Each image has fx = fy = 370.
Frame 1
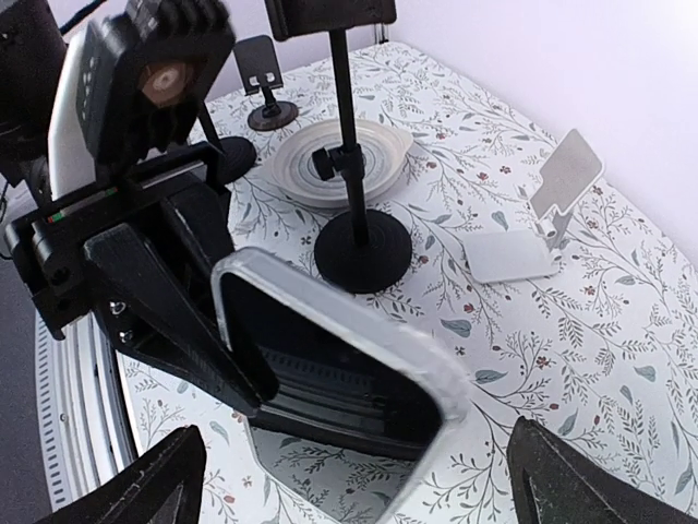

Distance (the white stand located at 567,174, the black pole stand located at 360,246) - 0.230 meters.
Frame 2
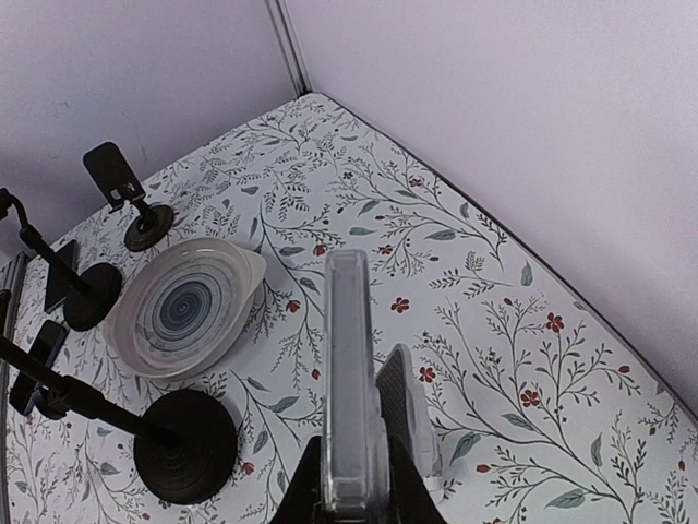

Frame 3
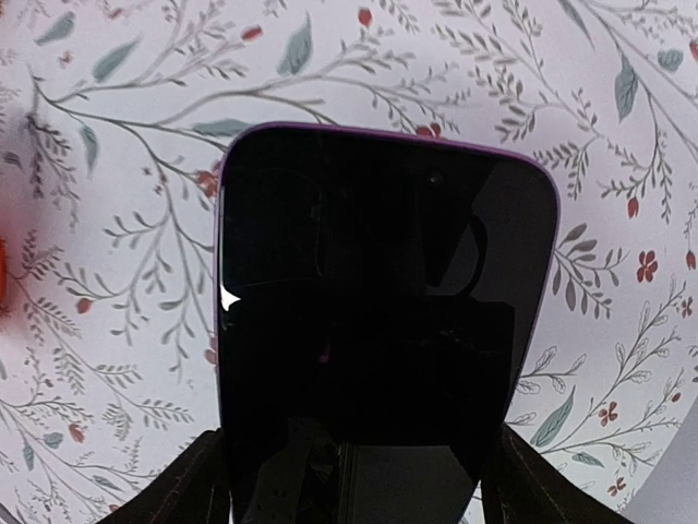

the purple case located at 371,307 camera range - 0.074 meters.
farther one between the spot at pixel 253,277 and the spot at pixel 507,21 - The spot at pixel 507,21.
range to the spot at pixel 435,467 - 0.083 meters.
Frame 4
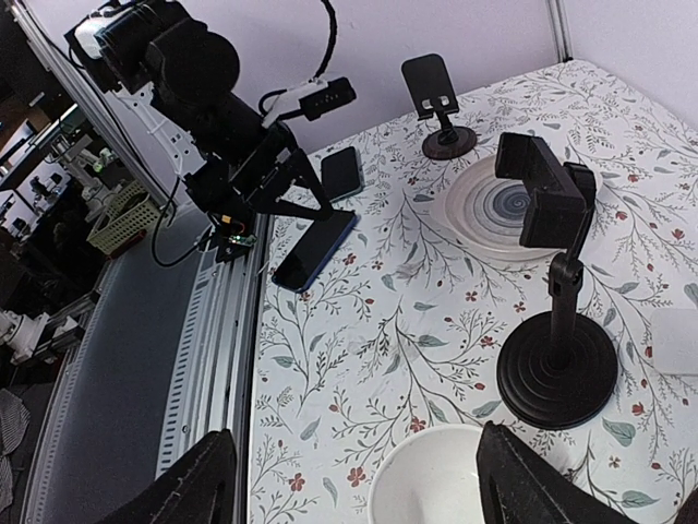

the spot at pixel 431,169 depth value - 0.551 meters.
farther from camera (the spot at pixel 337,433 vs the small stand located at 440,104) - The small stand located at 440,104.
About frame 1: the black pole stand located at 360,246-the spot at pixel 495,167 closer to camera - The black pole stand located at 360,246.
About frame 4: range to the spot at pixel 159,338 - 0.559 meters.
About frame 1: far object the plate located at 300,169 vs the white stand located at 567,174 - The plate.
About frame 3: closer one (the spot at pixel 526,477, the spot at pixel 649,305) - The spot at pixel 526,477.
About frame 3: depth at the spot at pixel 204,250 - 0.148 meters.
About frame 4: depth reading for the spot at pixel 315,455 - 0.330 meters.
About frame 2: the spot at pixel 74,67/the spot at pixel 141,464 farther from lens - The spot at pixel 74,67.
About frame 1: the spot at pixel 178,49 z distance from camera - 0.073 meters.
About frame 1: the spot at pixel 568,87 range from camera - 0.466 meters.
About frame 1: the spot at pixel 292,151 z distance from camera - 0.538 meters.
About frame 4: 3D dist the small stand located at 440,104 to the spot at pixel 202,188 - 0.408 meters.
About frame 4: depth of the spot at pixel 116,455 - 0.424 meters.
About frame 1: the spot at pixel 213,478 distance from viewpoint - 0.294 meters.
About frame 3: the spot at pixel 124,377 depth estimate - 0.153 meters.
